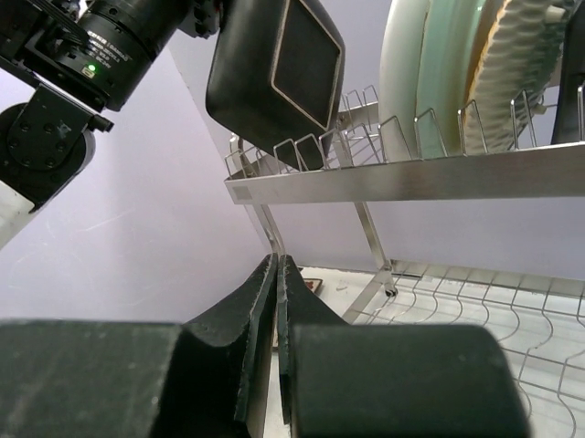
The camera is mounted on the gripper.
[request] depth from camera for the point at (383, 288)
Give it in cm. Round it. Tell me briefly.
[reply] From where the picture was taken, the point at (383, 288) is about 73 cm away.
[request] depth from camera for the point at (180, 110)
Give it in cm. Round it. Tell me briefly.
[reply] From where the picture was taken, the point at (180, 110) is about 85 cm away.
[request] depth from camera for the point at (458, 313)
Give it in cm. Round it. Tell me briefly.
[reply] From where the picture was taken, the point at (458, 313) is about 59 cm away.
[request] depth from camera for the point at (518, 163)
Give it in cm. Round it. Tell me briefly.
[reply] From where the picture was taken, the point at (518, 163) is about 20 cm away.
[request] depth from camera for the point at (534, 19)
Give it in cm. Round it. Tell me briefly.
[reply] From where the picture was taken, the point at (534, 19) is about 21 cm away.
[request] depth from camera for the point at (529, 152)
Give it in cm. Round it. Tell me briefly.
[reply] From where the picture was taken, the point at (529, 152) is about 19 cm away.
